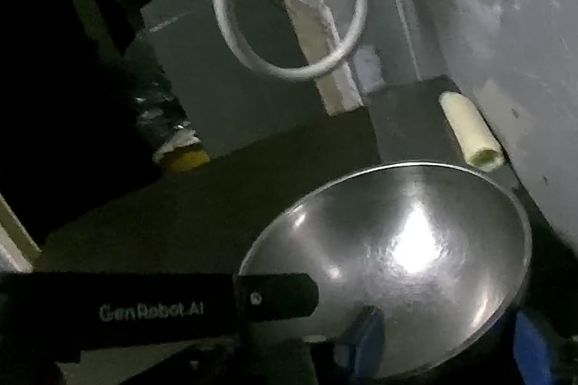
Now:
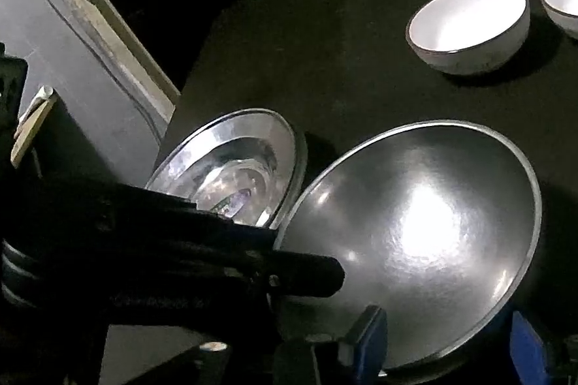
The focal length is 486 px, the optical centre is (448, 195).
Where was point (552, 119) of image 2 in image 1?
out of view
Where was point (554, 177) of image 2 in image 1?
out of view
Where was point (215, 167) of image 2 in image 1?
out of view
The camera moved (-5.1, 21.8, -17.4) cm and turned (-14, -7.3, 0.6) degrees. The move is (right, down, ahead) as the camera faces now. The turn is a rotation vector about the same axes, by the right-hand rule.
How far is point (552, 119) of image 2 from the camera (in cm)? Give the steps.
In image 1: out of view, so can't triangulate
Depth by eye ≈ 28.5 cm
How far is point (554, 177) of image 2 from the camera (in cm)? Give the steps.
In image 1: out of view, so can't triangulate
Depth by eye ≈ 25.7 cm
